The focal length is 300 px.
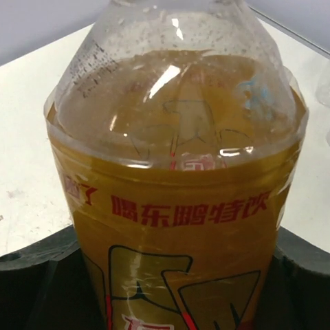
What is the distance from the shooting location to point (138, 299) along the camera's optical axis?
0.258 ft

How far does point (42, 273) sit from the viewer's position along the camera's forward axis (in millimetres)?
67

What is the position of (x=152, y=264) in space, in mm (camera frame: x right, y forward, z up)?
(-3, 72, -24)

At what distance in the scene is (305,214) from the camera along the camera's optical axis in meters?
0.416

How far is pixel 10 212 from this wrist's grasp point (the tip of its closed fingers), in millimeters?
358

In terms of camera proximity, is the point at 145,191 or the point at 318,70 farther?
the point at 318,70

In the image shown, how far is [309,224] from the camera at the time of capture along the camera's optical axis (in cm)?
40.7

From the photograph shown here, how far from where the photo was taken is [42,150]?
481 millimetres

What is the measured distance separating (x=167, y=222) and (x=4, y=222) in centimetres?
41.9

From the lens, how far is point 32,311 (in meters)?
0.064

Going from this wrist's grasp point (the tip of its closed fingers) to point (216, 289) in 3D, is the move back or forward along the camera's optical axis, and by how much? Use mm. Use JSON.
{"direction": "back", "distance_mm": 72}

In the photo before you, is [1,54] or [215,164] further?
[1,54]

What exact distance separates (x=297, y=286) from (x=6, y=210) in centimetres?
44.4

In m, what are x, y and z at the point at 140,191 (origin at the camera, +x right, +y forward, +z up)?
(-0.005, 0.063, -0.006)

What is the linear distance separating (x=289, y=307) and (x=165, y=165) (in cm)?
4.4

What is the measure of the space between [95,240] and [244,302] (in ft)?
0.149

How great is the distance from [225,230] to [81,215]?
36 millimetres

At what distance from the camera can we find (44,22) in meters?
0.598

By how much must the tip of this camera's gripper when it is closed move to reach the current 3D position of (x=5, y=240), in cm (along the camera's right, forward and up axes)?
(-21.7, 25.7, -8.0)

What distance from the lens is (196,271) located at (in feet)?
0.237

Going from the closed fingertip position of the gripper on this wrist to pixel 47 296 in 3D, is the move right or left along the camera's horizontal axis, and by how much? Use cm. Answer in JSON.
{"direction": "left", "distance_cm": 3.6}

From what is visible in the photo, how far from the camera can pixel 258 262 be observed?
0.255 feet

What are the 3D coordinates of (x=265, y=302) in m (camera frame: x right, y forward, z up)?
(0.030, 0.086, -0.041)

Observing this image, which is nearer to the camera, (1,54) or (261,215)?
(261,215)
